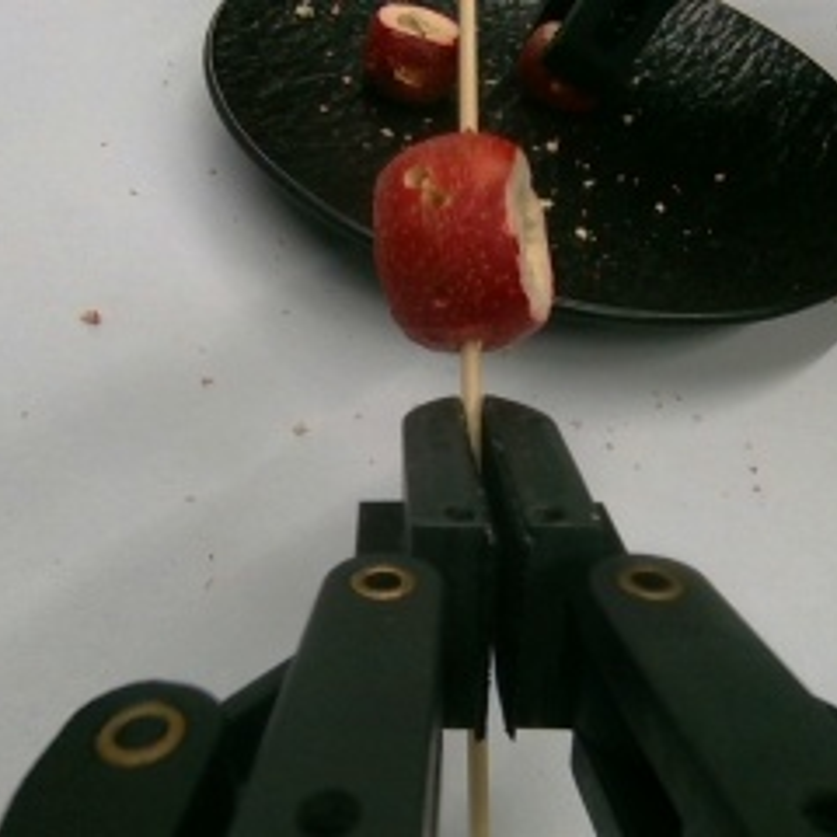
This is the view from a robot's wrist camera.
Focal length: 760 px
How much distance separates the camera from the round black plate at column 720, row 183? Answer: 9 in
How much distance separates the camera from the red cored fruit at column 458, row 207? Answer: 3 in
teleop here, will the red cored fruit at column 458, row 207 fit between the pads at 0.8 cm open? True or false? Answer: false
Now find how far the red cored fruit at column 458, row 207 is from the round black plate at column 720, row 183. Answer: 7 in
